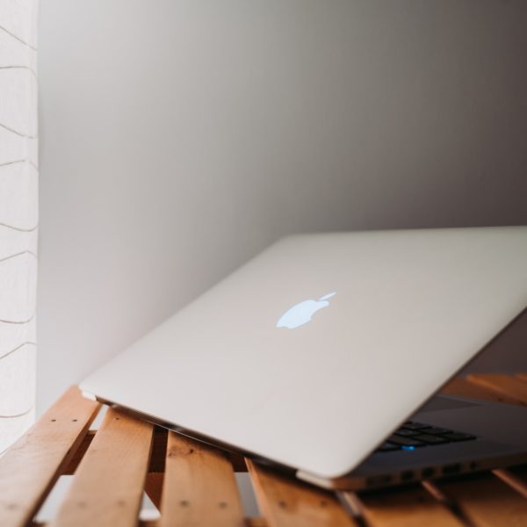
<question>Quick one: depth of the wooden slat at (x=474, y=391)?
Options: 232.5 centimeters | 125.7 centimeters</question>
<answer>125.7 centimeters</answer>
<question>What's the biggest dimension of the black keyboard key at (x=405, y=441)?
Options: 5.0 centimeters | 3.1 centimeters</question>
<answer>3.1 centimeters</answer>
<question>Estimate depth: the black keyboard key at (x=405, y=441).
Options: 84.0 centimeters | 130.3 centimeters | 34.9 centimeters | 54.2 centimeters</question>
<answer>84.0 centimeters</answer>
<question>How far from the camera would you say the black keyboard is?
Options: 86.2 centimeters | 9.9 centimeters | 20.4 centimeters | 41.9 centimeters</question>
<answer>86.2 centimeters</answer>
